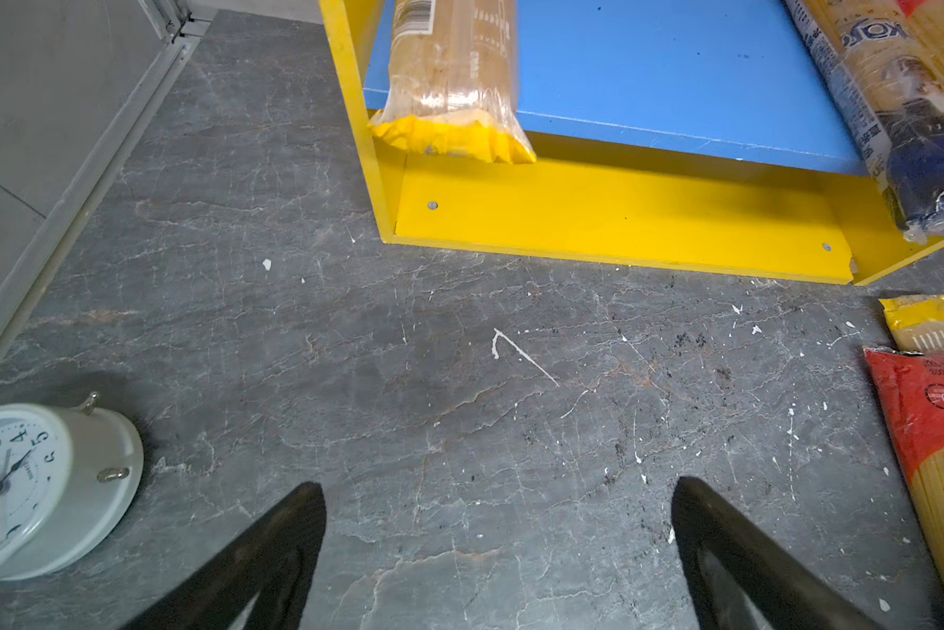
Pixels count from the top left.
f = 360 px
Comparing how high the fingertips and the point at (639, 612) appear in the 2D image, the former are higher.
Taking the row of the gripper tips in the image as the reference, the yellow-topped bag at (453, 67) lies above it.
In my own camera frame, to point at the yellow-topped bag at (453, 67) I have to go up.
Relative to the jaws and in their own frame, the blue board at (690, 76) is 13.8 cm to the right, 10.8 cm up and 23.1 cm forward.
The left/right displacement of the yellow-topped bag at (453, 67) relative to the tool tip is 1.9 cm to the left.
